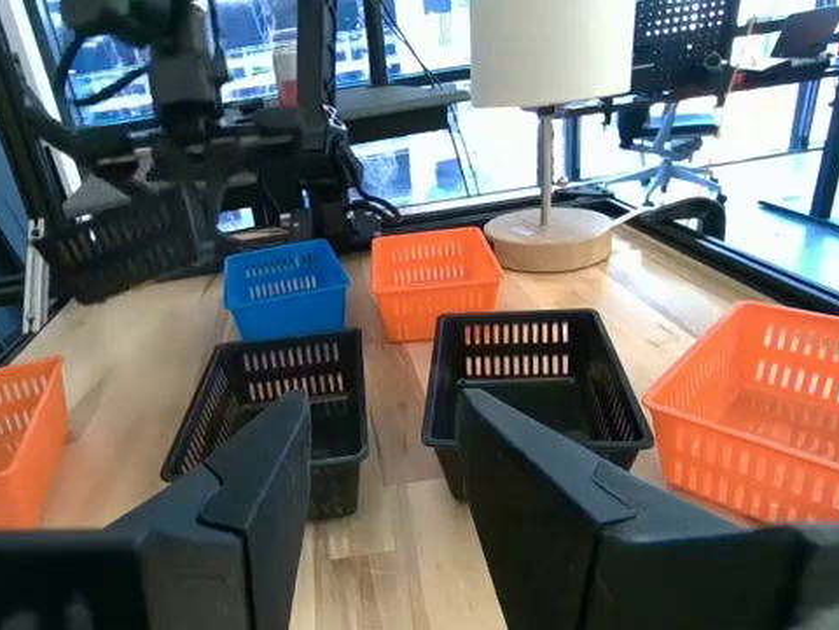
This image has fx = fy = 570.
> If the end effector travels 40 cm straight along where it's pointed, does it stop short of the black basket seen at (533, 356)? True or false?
false
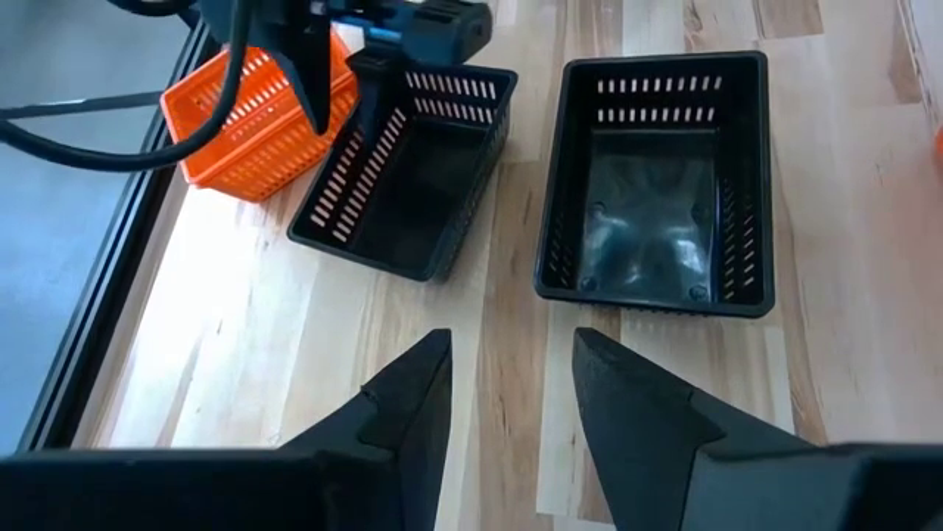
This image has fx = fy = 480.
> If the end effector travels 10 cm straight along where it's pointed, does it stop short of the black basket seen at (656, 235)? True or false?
true
